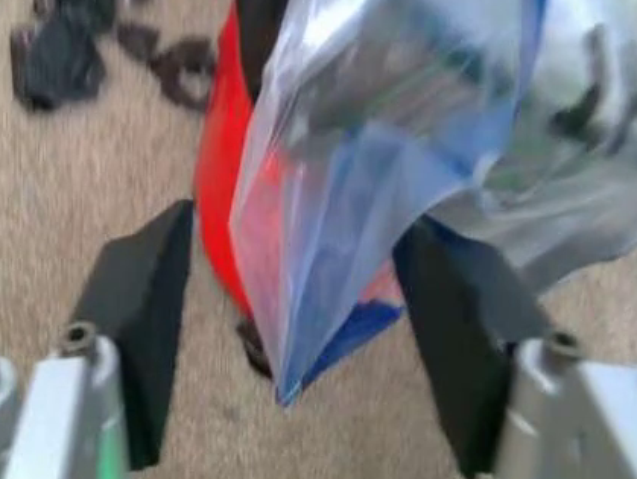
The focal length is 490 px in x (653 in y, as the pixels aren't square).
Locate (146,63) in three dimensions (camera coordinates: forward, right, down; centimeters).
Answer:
(42.3, -15.2, -11.8)

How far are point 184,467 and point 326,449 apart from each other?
10.9cm

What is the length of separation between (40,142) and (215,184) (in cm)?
14.7

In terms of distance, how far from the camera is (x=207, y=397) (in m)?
0.353

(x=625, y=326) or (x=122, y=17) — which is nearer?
(x=122, y=17)

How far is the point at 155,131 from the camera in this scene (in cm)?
40.7

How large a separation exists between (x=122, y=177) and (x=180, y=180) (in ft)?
0.155

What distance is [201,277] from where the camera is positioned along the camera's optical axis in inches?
15.01

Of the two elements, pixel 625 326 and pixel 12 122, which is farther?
pixel 625 326

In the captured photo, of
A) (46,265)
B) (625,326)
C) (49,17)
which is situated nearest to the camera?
(46,265)

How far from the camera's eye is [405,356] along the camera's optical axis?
1.439ft

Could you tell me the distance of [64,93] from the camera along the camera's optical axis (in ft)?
1.241

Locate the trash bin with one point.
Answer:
(224, 195)

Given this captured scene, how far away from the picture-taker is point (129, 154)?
0.390 metres

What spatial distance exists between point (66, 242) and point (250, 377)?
0.157 metres

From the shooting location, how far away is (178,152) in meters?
0.410

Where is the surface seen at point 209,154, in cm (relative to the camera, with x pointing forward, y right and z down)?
(35.2, -8.0, -4.6)

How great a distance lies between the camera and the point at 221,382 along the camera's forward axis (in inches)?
14.24
